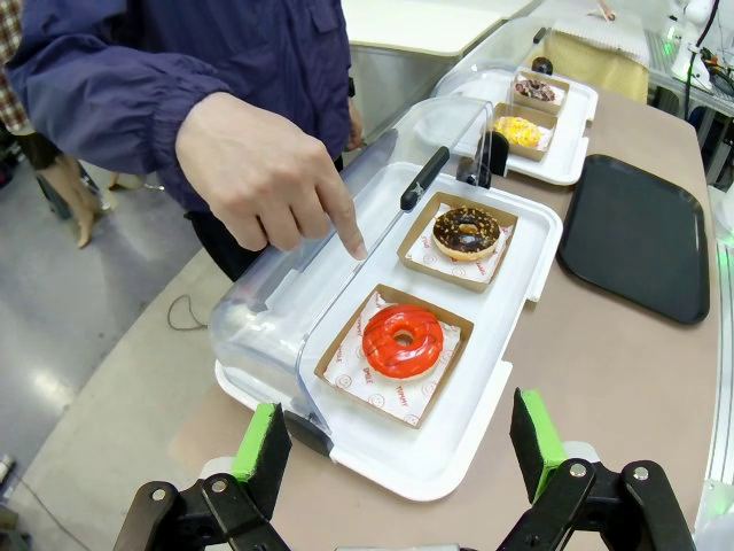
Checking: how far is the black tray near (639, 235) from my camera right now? 57.6 centimeters, roughly.
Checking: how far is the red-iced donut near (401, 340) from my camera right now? 48.1 centimeters, roughly.
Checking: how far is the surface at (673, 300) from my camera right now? 49.6 centimeters, roughly.
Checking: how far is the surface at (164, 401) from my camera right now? 141.6 centimeters, roughly.
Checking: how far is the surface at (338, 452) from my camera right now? 39.0 centimeters, roughly.
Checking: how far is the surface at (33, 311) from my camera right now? 178.7 centimeters, roughly.
